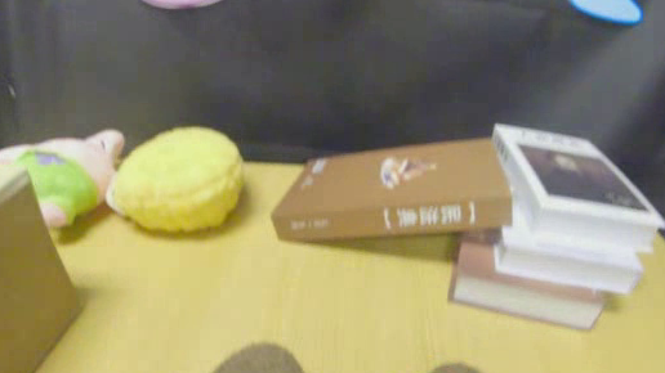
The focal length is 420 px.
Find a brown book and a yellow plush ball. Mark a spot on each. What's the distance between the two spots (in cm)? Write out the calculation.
Brown book: pixel (413, 188), depth ~ 44.5 cm
Yellow plush ball: pixel (178, 181), depth ~ 47.0 cm
Difference across the image ~ 26.1 cm
Depth difference = 47.0 - 44.5 = 2.5 cm
Distance = sqrt(difference across the image**2 + depth difference**2) = sqrt(26.1**2 + 2.5**2) = 26.2 cm
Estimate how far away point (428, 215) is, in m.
0.415
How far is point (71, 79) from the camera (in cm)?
79.4
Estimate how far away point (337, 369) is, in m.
0.338
